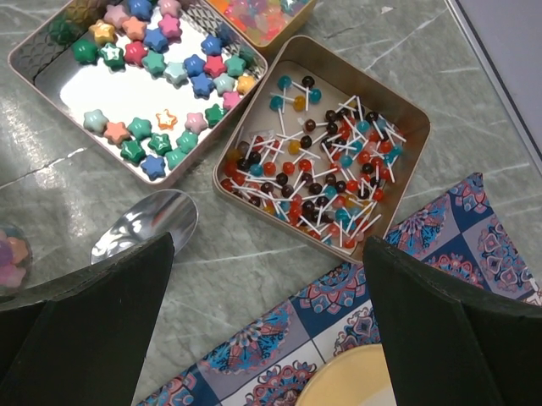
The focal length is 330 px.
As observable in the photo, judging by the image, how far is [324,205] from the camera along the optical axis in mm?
373

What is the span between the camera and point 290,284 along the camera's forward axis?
373mm

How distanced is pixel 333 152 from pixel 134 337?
0.984 ft

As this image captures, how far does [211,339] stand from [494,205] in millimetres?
395

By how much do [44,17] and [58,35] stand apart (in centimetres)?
5.0

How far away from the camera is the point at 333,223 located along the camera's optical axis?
376mm

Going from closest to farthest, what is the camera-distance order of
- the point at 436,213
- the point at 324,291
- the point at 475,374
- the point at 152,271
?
the point at 475,374 → the point at 152,271 → the point at 324,291 → the point at 436,213

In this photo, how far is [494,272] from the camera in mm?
429

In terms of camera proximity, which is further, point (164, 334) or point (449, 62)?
point (449, 62)

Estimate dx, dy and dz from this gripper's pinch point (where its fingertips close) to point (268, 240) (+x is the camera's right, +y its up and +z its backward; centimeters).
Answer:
(-0.4, -2.5, -22.2)

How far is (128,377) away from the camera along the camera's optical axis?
0.353 ft

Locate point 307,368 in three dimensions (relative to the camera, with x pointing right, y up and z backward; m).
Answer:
(0.034, -0.185, -0.368)

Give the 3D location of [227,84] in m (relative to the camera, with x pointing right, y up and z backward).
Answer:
(-0.054, 0.126, -0.357)

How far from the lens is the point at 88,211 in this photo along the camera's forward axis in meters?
0.334

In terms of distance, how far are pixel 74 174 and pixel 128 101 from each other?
93 millimetres

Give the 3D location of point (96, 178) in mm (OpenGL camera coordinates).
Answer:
(-184, 24, -338)

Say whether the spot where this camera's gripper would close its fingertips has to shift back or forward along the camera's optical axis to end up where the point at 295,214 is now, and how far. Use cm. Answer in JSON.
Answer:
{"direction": "forward", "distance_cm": 21.3}

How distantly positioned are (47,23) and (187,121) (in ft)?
0.472

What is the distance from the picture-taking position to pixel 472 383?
2.62 inches

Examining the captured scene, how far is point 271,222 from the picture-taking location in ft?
1.137

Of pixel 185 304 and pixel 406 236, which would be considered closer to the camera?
pixel 185 304

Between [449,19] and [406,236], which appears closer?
[406,236]

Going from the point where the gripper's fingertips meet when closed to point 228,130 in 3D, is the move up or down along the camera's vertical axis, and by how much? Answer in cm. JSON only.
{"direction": "up", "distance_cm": 9.7}

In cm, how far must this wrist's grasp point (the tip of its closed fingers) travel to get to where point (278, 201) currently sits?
20.2

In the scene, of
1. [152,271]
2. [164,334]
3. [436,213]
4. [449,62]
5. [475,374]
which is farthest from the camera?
[449,62]

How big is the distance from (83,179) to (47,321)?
0.307 m

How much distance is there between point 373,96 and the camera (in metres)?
0.379
